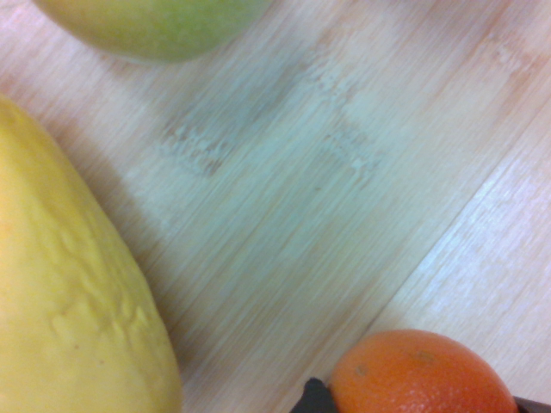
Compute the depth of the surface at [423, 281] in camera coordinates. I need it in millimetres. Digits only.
173
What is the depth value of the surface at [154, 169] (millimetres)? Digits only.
158
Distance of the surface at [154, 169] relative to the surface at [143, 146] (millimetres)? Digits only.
7
